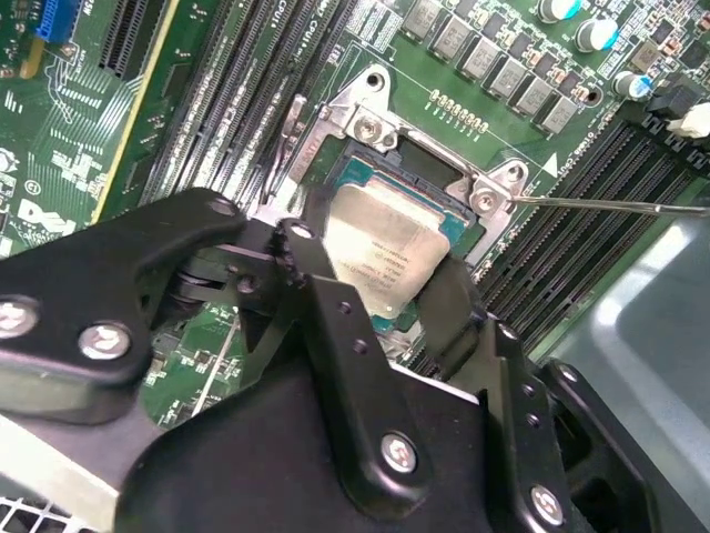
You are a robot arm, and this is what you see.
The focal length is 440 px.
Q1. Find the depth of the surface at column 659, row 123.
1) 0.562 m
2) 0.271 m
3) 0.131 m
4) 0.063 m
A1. 3

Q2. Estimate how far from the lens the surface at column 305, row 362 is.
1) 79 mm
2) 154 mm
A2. 1

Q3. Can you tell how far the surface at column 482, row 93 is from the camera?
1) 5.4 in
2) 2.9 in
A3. 1

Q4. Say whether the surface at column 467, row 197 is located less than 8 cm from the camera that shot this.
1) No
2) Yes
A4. 1

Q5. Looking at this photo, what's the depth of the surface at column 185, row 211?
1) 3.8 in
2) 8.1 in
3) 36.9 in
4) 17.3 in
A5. 1

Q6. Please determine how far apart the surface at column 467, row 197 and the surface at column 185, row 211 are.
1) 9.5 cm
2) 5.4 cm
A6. 1

